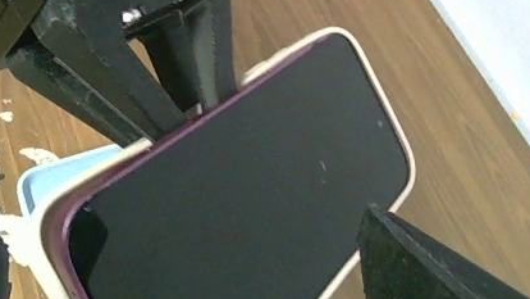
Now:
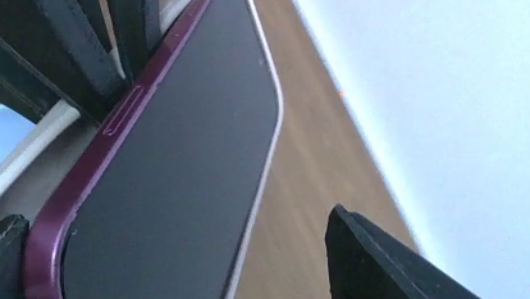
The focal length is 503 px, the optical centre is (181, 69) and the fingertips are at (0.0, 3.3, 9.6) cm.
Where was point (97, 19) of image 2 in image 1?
[187, 72]
